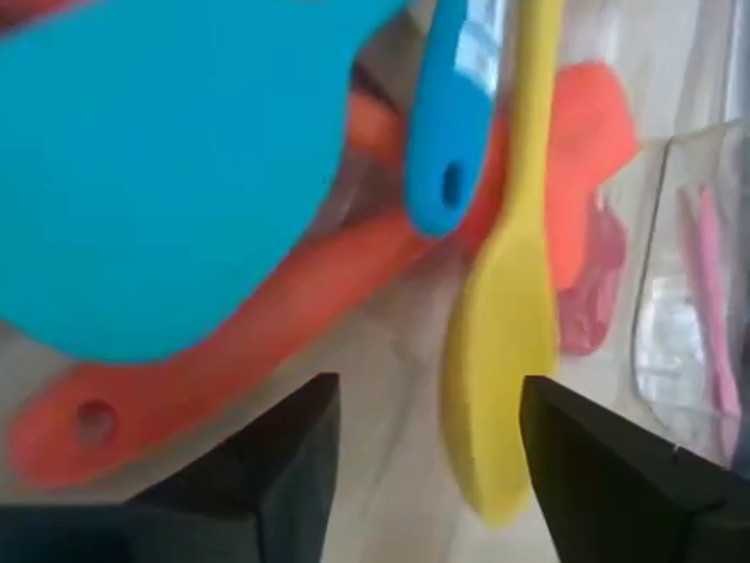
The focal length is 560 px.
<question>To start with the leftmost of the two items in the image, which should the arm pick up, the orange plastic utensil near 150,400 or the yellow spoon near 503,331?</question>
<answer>the orange plastic utensil</answer>
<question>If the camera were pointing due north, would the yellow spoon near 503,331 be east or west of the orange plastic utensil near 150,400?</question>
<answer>east</answer>
